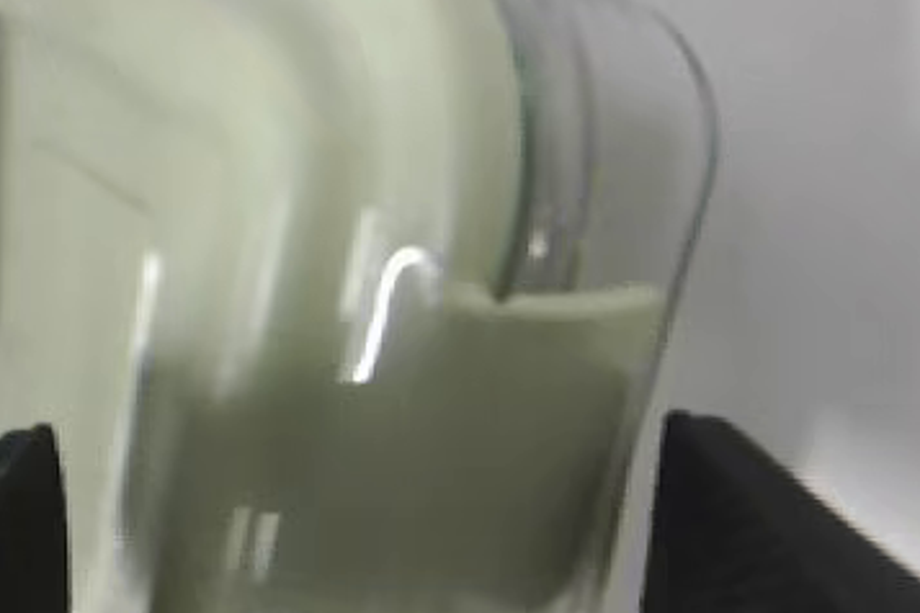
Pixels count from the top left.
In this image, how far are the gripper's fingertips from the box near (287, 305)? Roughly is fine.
~3 cm
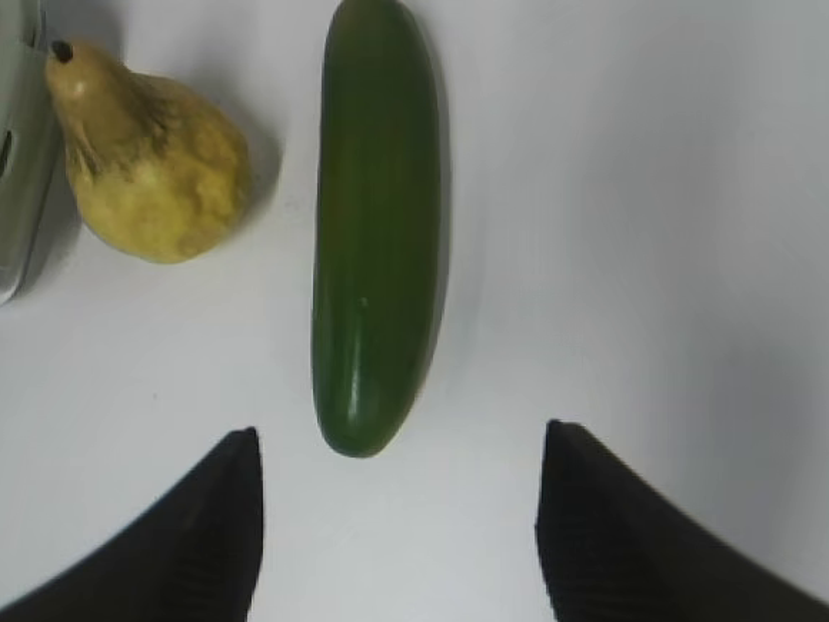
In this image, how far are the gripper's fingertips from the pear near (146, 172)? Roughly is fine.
~17 cm
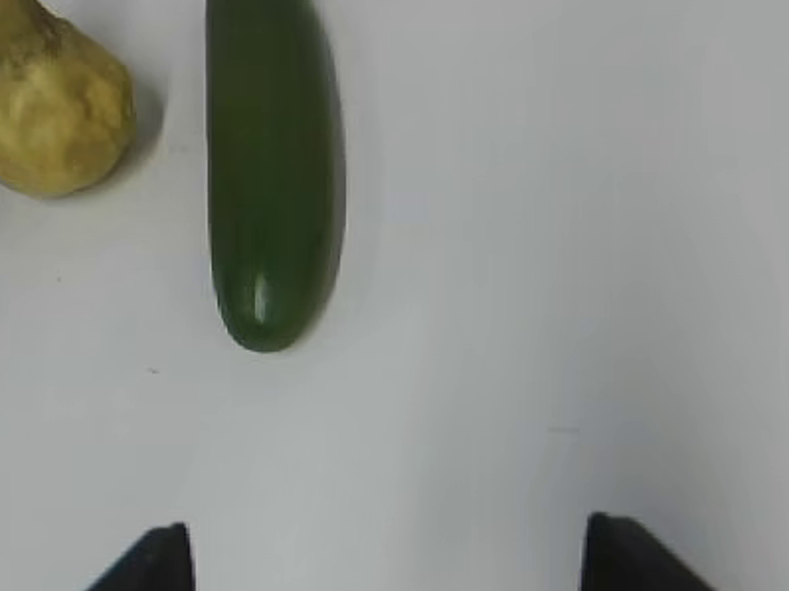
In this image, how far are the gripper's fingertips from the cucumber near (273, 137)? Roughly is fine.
~26 cm
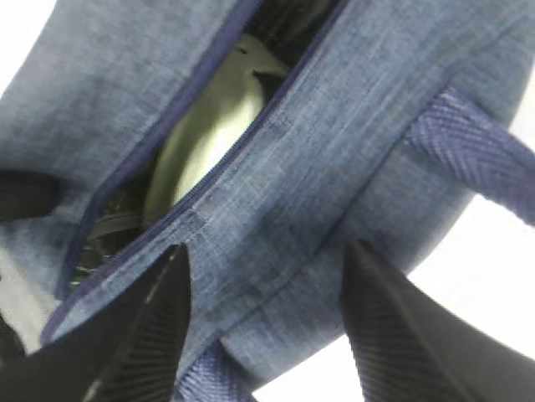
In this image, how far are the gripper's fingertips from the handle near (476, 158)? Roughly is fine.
~7 cm
